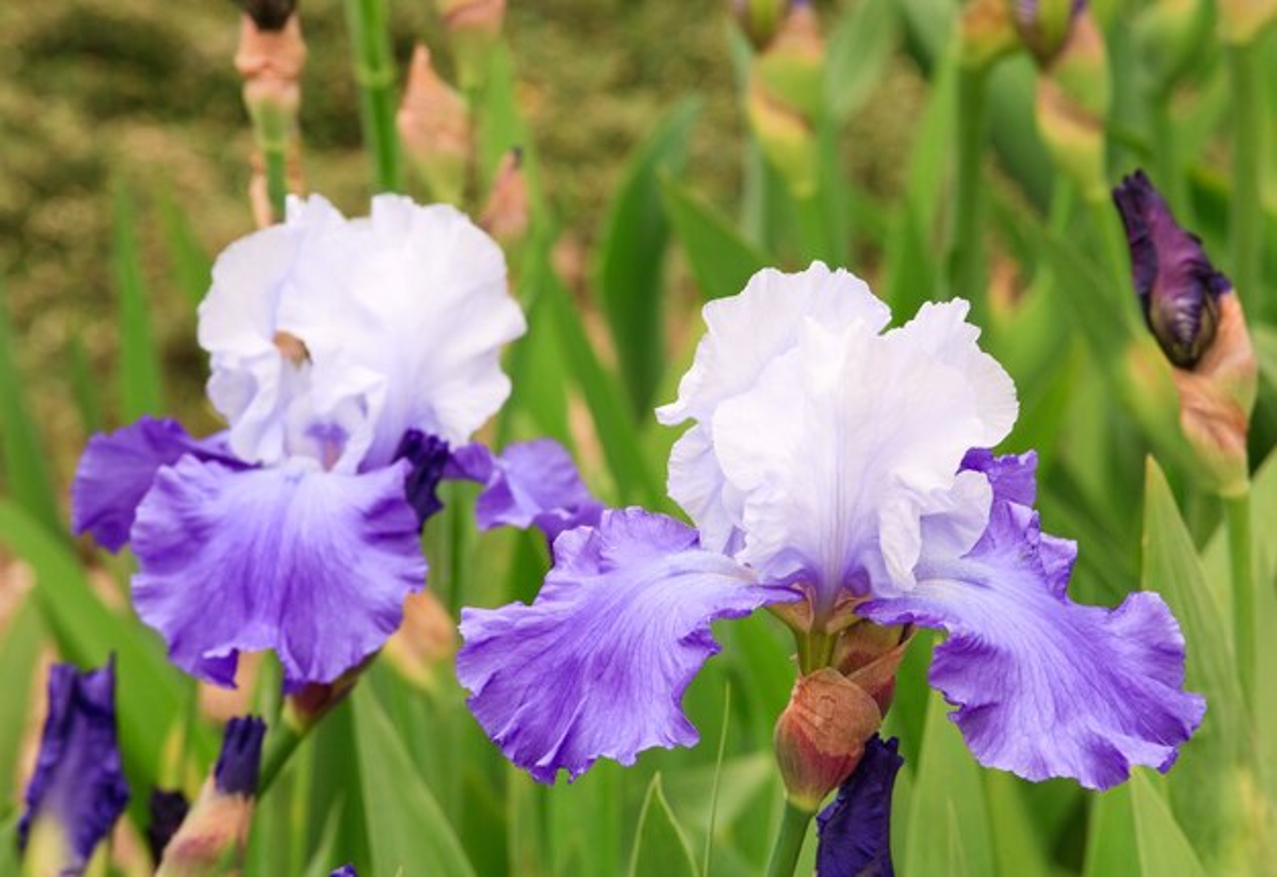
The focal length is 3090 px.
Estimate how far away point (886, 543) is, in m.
0.565
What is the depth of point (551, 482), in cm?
73.9
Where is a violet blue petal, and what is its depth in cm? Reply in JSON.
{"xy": [1045, 655], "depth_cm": 55.5}
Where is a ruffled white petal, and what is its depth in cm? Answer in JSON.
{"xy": [855, 449], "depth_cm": 57.0}
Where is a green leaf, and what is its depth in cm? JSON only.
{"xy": [1204, 676], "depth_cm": 68.9}
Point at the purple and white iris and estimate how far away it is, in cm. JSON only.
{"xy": [843, 545], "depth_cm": 57.4}
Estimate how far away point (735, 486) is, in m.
0.573
